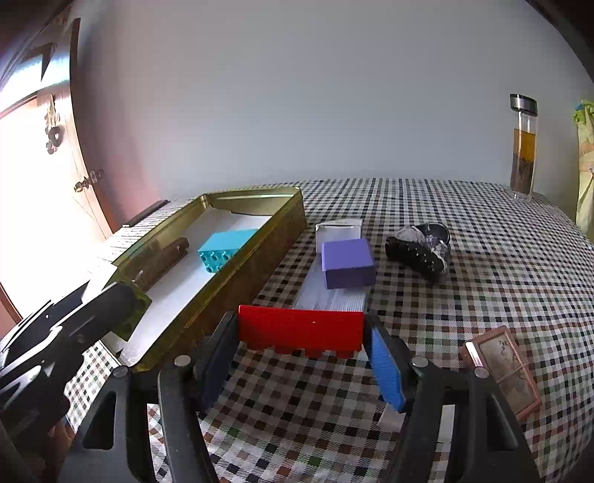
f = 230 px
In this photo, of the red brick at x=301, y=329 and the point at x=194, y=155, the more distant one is the point at x=194, y=155.
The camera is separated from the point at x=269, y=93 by 40 cm.
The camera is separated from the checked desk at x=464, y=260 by 20 cm.
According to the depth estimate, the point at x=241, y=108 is 44 cm from the camera.
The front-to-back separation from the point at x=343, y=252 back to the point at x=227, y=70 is 21 cm.
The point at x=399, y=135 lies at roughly 38 cm from the camera.
